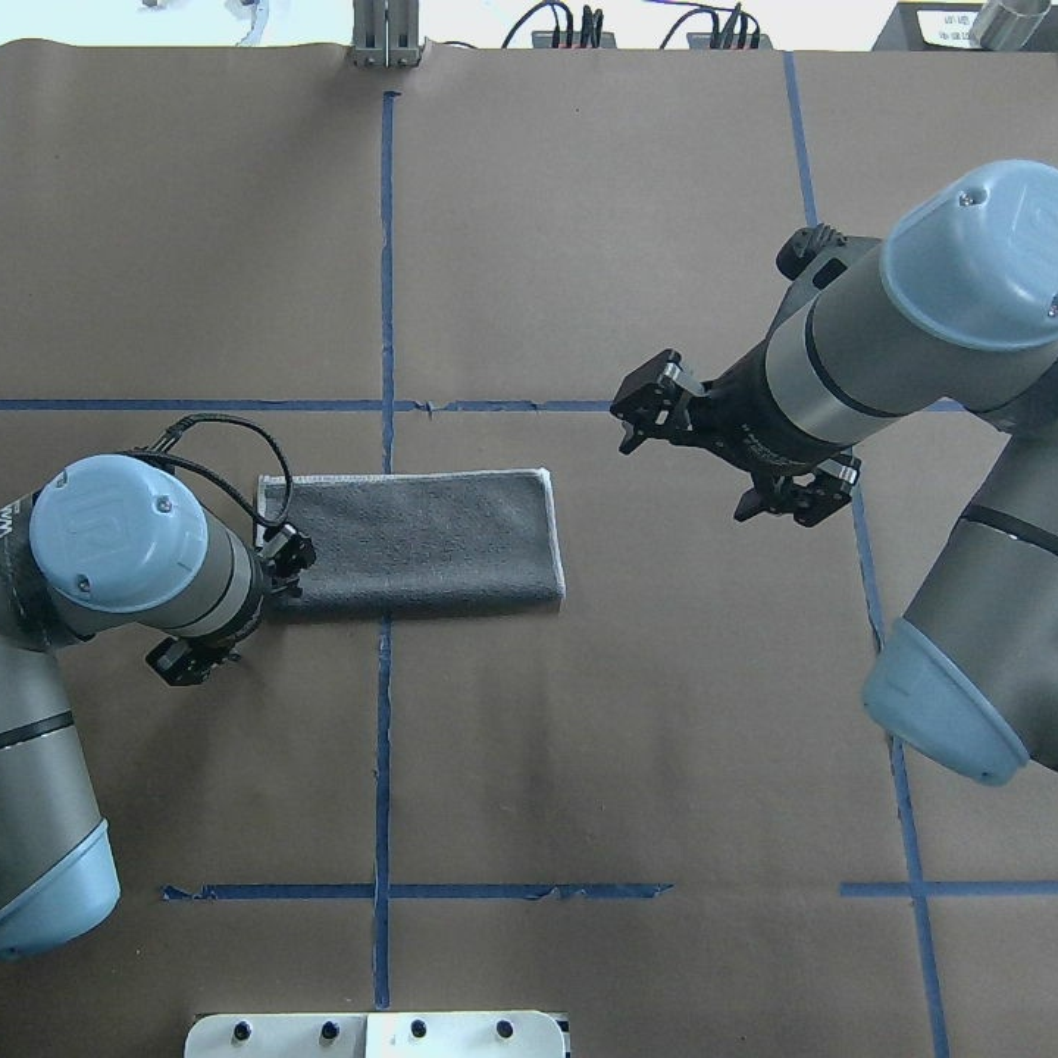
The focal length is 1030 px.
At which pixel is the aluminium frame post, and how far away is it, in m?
(385, 33), 0.992 m
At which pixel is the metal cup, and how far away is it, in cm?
(1001, 25), 107.8 cm
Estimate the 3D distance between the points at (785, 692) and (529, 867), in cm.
24.7
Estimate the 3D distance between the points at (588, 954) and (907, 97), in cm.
86.9
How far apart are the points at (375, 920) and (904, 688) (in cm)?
43.5
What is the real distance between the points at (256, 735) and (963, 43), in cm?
100.9
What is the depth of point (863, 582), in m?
0.84
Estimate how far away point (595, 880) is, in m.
0.76
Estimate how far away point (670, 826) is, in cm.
77.3
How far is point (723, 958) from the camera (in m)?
0.74
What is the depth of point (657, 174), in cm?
98.5
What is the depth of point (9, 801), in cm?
51.2
